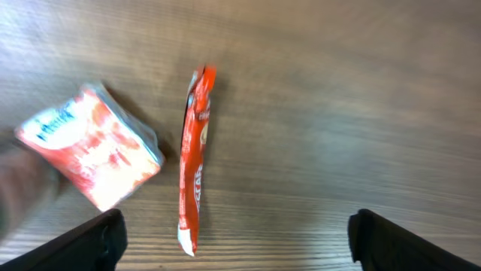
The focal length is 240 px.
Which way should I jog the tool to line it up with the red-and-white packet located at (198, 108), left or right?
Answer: Left
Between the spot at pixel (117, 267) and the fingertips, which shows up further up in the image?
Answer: The fingertips
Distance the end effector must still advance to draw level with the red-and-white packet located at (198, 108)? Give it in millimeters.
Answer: 89 mm
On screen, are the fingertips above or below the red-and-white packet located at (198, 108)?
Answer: Below
